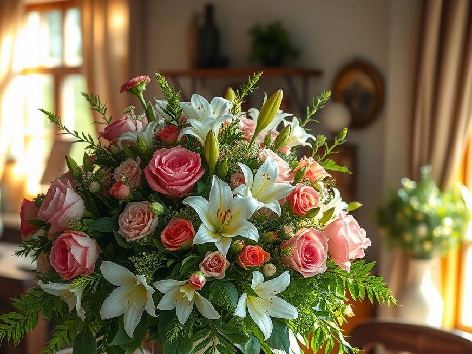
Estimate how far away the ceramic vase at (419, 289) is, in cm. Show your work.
Edges: (419, 259), (419, 325)
Actual size ≈ 20.7 cm
Size in pixels = 325 - 259 = 66 px
Focal length ≈ 1230 px
Depth = focal length × actual size / size in pixels = 1230 × 20.7 / 66 = 385.8 cm
